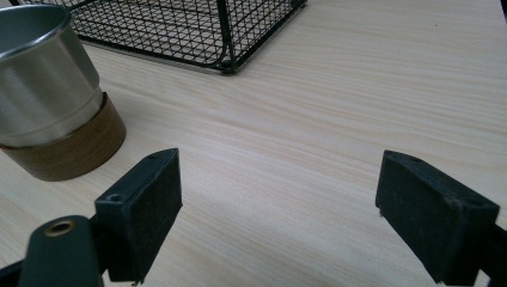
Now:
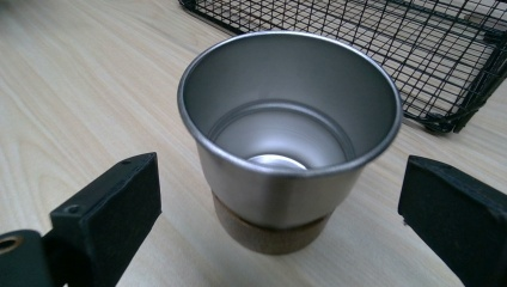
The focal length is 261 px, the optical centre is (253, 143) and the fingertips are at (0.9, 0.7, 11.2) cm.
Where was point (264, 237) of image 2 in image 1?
[33, 157]
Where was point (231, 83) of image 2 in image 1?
out of view
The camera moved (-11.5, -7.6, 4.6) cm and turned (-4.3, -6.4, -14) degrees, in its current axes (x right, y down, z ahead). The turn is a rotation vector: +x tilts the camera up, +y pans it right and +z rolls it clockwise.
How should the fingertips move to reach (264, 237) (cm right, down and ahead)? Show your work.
In image 1: (33, 157)
Lens distortion: small
With the camera's turn undone = (33, 157) rotated by (4.3, 6.4, 14) degrees = (83, 91)
Shift in x = 83 - 264 = -181 px
Pixels from centre = 83 - 253 = -170 px
Depth = (focal length * move right - pixels from centre * move ahead) / shift = (261 * (-11.5) - (-170) * 4.6) / (-181) = (-3001.5 - (-782)) / (-181) = -2219.5 / (-181) = 12.3 cm
Right of the camera = (x - centre x) * depth / focal length = (264 - 253) * 12.3 / 261 = 0.5 cm
Down from the camera = (y - centre y) * depth / focal length = (237 - 143) * 12.3 / 261 = 4.4 cm
Offset = (right, down, depth) - fingertips = (0.5, 4.4, 12.3) - (0.9, 0.7, 11.2) = (-0.4, 3.7, 1.1) cm
Between the fingers? no
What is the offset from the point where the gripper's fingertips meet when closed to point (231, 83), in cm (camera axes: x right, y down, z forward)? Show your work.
In image 1: out of view, so can't triangulate
Depth: about 12.7 cm
Right of the camera = (x - centre x) * depth / focal length = (231 - 253) * 12.7 / 261 = -1.1 cm
Down from the camera = (y - centre y) * depth / focal length = (83 - 143) * 12.7 / 261 = -2.9 cm
Offset = (right, down, depth) - fingertips = (-1.1, -2.9, 12.7) - (0.9, 0.7, 11.2) = (-2.0, -3.6, 1.5) cm
Between the fingers? no
